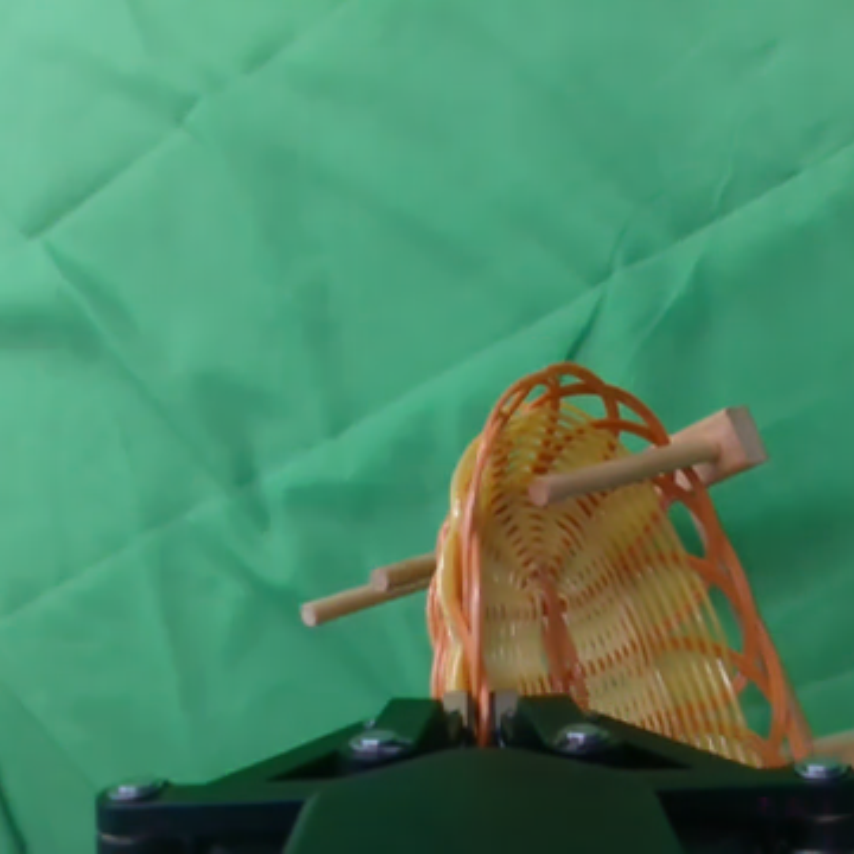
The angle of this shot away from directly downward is 27 degrees.
